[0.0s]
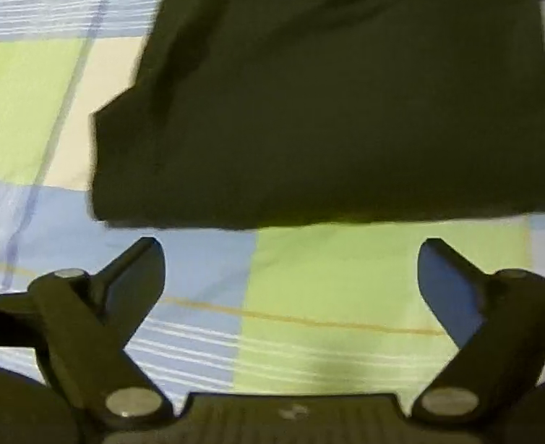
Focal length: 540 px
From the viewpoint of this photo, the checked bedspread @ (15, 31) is 46.4 centimeters away.
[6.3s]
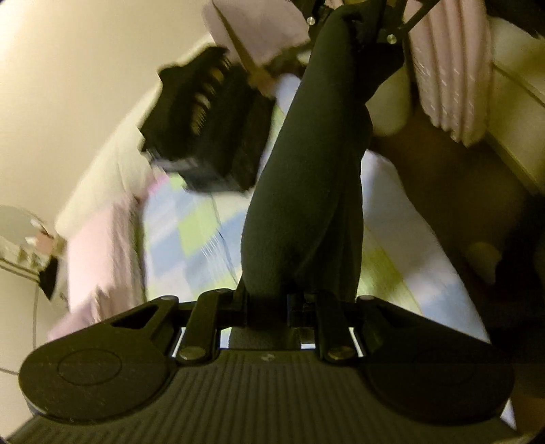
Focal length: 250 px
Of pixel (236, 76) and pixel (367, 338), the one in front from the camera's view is pixel (367, 338).
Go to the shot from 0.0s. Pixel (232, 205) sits 35.3 centimeters from the camera.
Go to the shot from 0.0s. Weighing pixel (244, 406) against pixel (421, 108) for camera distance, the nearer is pixel (244, 406).
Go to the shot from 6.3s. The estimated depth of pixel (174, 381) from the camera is 5.2 centimeters.
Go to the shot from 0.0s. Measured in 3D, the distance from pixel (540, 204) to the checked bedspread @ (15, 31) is 48.5 centimeters.
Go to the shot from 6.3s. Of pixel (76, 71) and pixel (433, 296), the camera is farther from pixel (76, 71).
